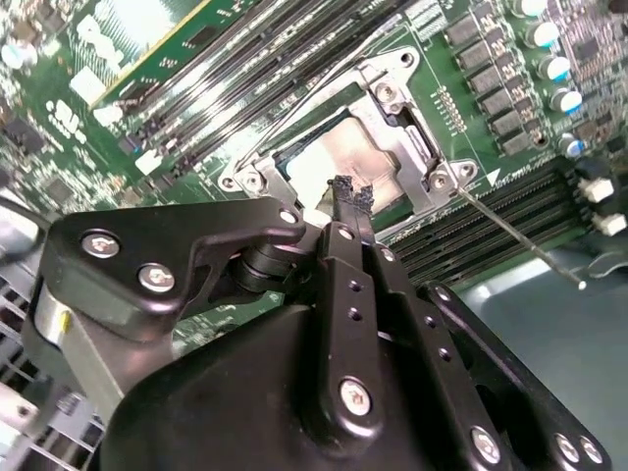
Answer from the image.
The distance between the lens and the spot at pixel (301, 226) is 113 mm.
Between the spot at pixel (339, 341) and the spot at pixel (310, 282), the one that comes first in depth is the spot at pixel (339, 341).
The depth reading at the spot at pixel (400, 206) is 183 mm.
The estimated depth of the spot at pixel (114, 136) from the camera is 176 mm.
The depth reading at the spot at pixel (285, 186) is 176 mm.
